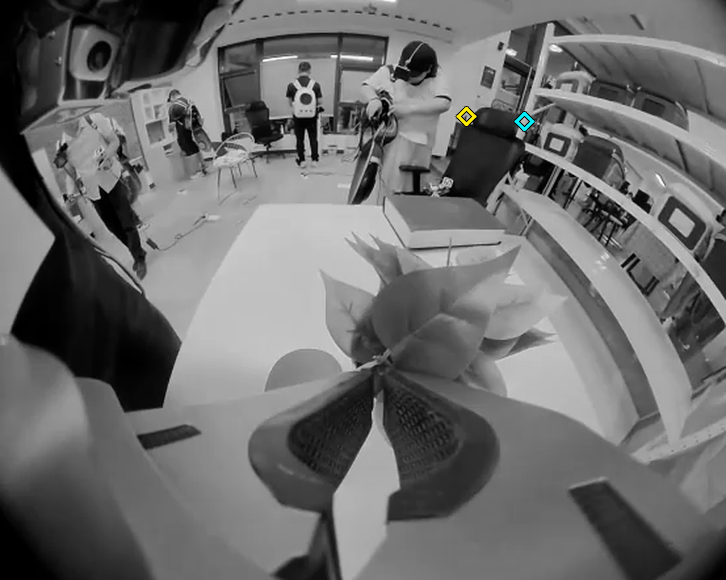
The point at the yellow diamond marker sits 2.8 meters from the camera.
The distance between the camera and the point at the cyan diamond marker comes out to 0.8 meters.
